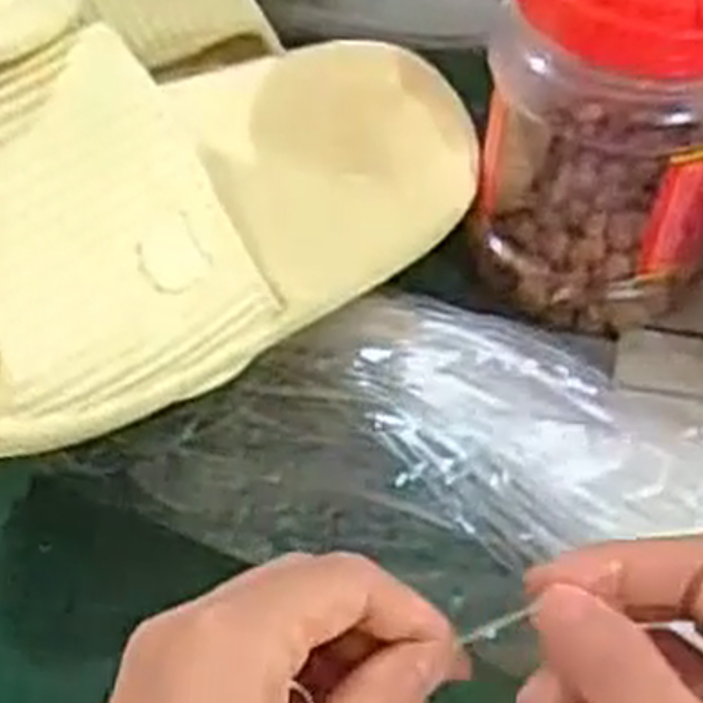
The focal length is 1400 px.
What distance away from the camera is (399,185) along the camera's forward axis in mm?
531

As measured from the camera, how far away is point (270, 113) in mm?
500

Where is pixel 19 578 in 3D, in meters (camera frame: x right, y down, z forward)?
(-0.108, 0.073, 0.444)

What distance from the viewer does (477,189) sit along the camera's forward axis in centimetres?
53.9

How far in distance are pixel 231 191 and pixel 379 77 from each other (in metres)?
0.085

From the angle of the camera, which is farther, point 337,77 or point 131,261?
point 337,77

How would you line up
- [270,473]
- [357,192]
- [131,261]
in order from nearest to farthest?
[131,261], [270,473], [357,192]

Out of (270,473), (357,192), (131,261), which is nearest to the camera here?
(131,261)

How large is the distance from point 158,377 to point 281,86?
0.129 m

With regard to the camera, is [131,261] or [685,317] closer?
[131,261]

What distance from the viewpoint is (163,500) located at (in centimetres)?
44.8

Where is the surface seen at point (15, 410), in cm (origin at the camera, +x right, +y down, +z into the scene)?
(-9.8, 1.7, 40.4)

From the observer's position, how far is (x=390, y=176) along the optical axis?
529 mm

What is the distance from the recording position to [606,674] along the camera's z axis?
326 mm

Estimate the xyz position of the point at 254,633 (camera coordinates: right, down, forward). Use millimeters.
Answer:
(-22, 65, 321)

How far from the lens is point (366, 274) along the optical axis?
51.7 centimetres

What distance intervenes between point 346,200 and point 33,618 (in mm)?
188

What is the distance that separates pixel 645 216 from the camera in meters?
0.506

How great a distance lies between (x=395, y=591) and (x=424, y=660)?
19 mm

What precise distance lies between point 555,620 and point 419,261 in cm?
22.0

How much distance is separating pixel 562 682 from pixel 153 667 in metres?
0.099

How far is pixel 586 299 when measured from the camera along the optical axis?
1.735ft
